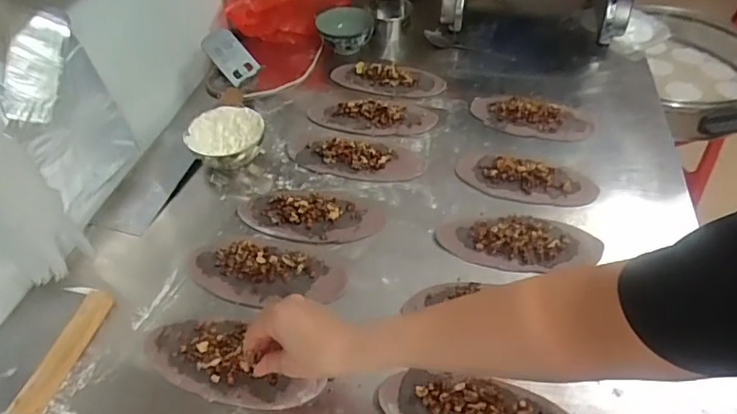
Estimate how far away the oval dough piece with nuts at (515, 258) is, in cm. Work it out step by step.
Edge pixels: (437, 243), (603, 243)
Real span ≈ 21.0 cm
Apparent span = 603 - 437 = 166 px
Focal length ≈ 510 px
Depth = focal length * real span / apparent span = 510 * 21.0 / 166 = 64.5 cm
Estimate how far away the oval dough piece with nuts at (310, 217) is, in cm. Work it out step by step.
Edge pixels: (238, 216), (385, 216)
Real span ≈ 19.8 cm
Apparent span = 385 - 238 = 147 px
Depth = focal length * real span / apparent span = 510 * 19.8 / 147 = 68.7 cm
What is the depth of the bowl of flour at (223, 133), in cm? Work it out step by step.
Edge pixels: (182, 136), (263, 136)
Real span ≈ 12.1 cm
Apparent span = 263 - 182 = 81 px
Depth = focal length * real span / apparent span = 510 * 12.1 / 81 = 76.2 cm
